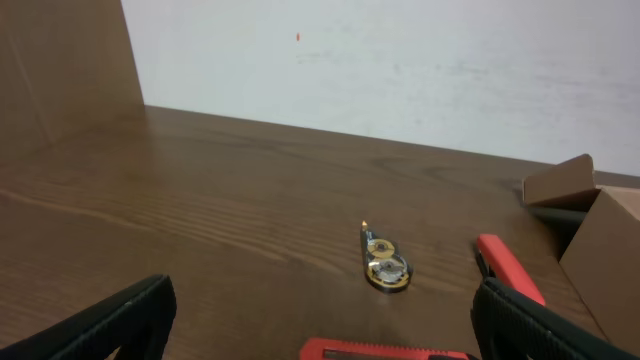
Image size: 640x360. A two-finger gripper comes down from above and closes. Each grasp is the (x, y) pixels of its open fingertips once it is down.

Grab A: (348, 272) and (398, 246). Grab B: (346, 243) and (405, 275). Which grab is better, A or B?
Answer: A

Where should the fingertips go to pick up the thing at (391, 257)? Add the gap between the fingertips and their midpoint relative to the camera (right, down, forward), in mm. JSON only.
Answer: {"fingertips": [[351, 273], [400, 250]], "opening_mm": 68, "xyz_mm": [57, 84, 339]}

